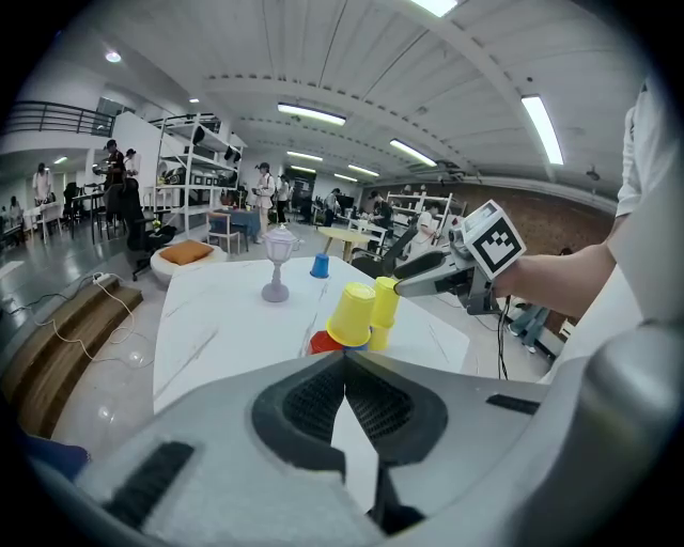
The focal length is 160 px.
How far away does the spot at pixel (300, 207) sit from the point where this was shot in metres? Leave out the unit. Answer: 5.31
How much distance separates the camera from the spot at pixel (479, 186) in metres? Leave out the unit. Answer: 3.04
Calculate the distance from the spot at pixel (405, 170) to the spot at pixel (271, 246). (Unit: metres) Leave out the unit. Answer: 5.88
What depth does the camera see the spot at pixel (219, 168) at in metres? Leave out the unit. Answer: 2.43
